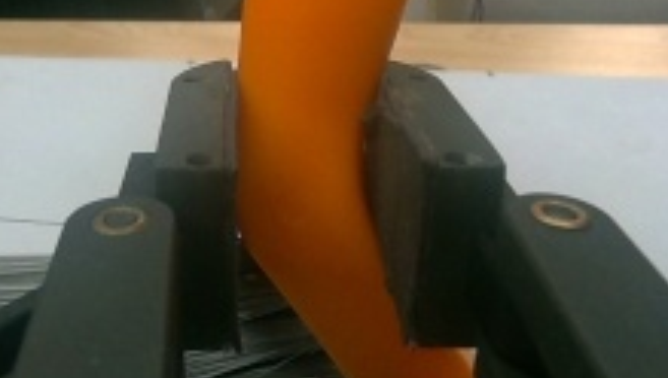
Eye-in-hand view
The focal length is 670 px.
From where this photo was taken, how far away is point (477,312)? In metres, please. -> Roughly 0.084 m.
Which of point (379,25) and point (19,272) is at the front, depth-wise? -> Should be point (379,25).
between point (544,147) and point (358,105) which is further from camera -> My answer is point (544,147).
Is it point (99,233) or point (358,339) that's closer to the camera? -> Pretty sure it's point (99,233).
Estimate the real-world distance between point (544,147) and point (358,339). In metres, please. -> 0.263 m
